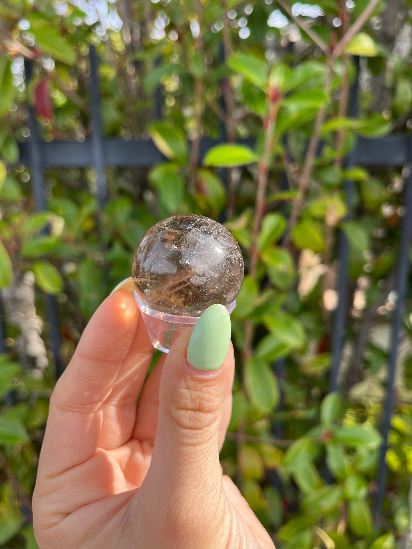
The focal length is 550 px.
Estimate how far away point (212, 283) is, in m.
0.15
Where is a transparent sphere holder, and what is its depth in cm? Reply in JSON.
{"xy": [166, 324], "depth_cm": 16.0}
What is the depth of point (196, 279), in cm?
15.1
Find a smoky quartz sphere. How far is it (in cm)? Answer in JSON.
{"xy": [188, 265], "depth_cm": 15.0}
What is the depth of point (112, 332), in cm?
17.6
